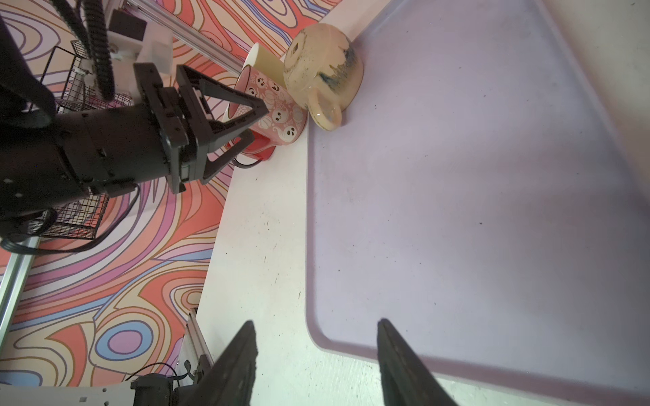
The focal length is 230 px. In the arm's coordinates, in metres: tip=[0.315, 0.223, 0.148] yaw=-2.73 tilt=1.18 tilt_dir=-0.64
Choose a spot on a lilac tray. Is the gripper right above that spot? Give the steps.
Lilac tray: at (479, 209)
Going straight down, the gripper lands at: (443, 327)
Gap right in the image ≈ 0.046 m
Gap up in the image ≈ 0.074 m
Image right, in the arm's axes = (cos(yaw), sin(yaw)) = (cos(-2.73), sin(-2.73)) = (-0.916, -0.400)
Image up, in the arm's axes = (-sin(yaw), cos(yaw)) = (0.400, -0.916)
Move = gap right × image right + gap up × image up = 0.046 × (-0.916, -0.400) + 0.074 × (0.400, -0.916) = (-0.013, -0.086) m
Target = tip + move = (0.315, 0.223) + (-0.013, -0.086) = (0.302, 0.137) m
Distance to move = √((-0.013)² + (-0.086)²) = 0.087 m
Lined up (within 0.02 m)? 0.087 ≥ 0.02, so no
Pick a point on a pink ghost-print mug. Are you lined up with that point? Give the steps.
Pink ghost-print mug: at (281, 126)
Going straight down, the gripper lands at: (443, 327)
Gap right in the image ≈ -0.177 m
Gap up in the image ≈ 0.291 m
Image right, in the arm's axes = (cos(yaw), sin(yaw)) = (cos(-2.73), sin(-2.73)) = (-0.916, -0.400)
Image up, in the arm's axes = (-sin(yaw), cos(yaw)) = (0.400, -0.916)
Move = gap right × image right + gap up × image up = -0.177 × (-0.916, -0.400) + 0.291 × (0.400, -0.916) = (0.279, -0.196) m
Target = tip + move = (0.315, 0.223) + (0.279, -0.196) = (0.594, 0.027) m
Distance to move = √(0.279² + (-0.196)²) = 0.341 m
Lined up (within 0.02 m)? 0.341 ≥ 0.02, so no
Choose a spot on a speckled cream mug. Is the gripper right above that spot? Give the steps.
Speckled cream mug: at (323, 65)
Going straight down, the gripper lands at: (443, 327)
Gap right in the image ≈ -0.041 m
Gap up in the image ≈ 0.266 m
Image right, in the arm's axes = (cos(yaw), sin(yaw)) = (cos(-2.73), sin(-2.73)) = (-0.916, -0.400)
Image up, in the arm's axes = (-sin(yaw), cos(yaw)) = (0.400, -0.916)
Move = gap right × image right + gap up × image up = -0.041 × (-0.916, -0.400) + 0.266 × (0.400, -0.916) = (0.144, -0.227) m
Target = tip + move = (0.315, 0.223) + (0.144, -0.227) = (0.459, -0.004) m
Distance to move = √(0.144² + (-0.227)²) = 0.269 m
Lined up (within 0.02 m)? 0.269 ≥ 0.02, so no
